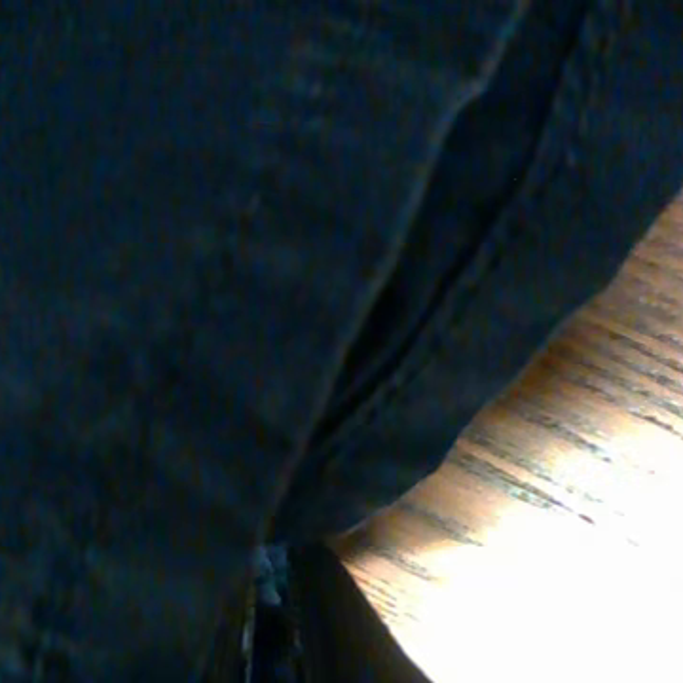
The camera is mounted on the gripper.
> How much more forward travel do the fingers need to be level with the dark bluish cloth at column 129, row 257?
0.011 m
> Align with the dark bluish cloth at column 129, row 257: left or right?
Left
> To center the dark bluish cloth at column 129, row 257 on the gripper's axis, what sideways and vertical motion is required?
Left by 0.019 m, up by 0.046 m
